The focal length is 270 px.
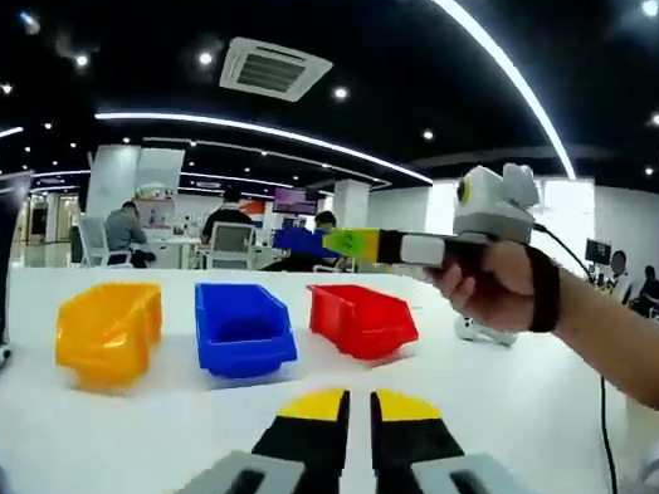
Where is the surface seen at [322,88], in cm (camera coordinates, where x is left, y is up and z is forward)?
(11.9, 191.8, 279.5)

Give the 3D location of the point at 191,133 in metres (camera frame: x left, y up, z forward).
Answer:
(2.492, 2.066, 4.000)

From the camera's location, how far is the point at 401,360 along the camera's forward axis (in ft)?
1.183

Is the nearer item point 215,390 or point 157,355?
point 215,390

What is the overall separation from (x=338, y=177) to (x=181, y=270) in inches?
220.12

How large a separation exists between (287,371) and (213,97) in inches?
142.63

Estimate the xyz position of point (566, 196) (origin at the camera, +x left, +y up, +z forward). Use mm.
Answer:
(-4200, 1042, 3283)

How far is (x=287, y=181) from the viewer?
19.245 feet

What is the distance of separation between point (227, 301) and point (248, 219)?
8.061 ft

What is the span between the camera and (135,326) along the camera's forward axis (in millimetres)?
224

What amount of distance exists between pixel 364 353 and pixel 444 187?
18.729 ft

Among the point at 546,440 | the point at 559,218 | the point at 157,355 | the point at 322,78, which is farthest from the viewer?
the point at 559,218

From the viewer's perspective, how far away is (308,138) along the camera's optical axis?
409.3cm

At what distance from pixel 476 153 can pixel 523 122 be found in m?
1.372

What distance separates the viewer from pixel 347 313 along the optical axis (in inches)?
14.57

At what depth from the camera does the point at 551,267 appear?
0.527ft

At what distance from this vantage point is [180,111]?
119.41 inches

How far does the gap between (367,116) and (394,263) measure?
3.748 meters

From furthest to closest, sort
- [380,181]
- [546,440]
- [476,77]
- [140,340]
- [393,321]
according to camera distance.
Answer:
[380,181], [476,77], [393,321], [140,340], [546,440]

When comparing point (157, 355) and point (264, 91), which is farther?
point (264, 91)

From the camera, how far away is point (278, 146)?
4.743m

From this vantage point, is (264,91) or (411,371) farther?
(264,91)

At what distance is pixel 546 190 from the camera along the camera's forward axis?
362.9 cm
